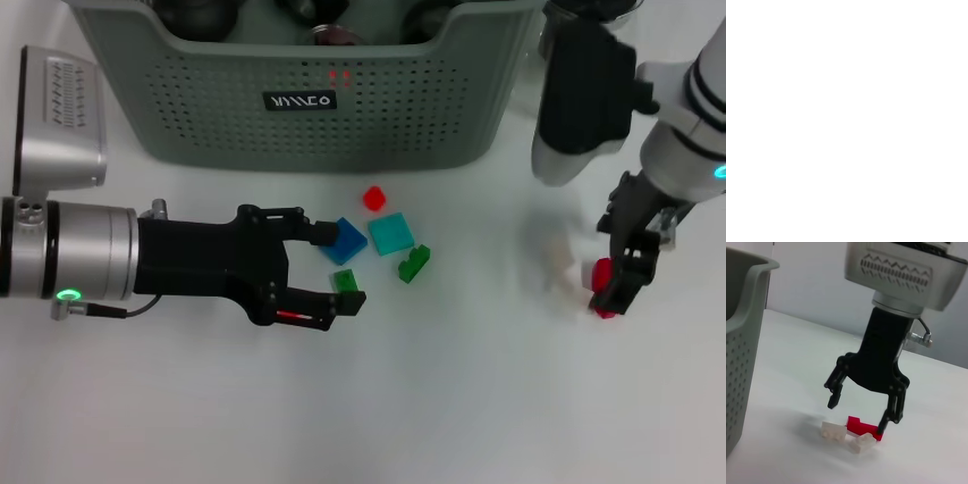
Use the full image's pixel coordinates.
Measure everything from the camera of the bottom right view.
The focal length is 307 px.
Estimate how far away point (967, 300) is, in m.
0.754
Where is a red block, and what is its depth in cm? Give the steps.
Location: (862, 426)
Opposite edges: (847, 422), (882, 437)
Apparent size = √((882 - 847)² + (437 - 422)²) = 38 px
Real size ≈ 4.7 cm
Depth = focal length × real size / apparent size = 307 × 4.7 / 38 = 38.0 cm
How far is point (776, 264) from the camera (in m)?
0.266
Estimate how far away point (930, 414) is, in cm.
49.5
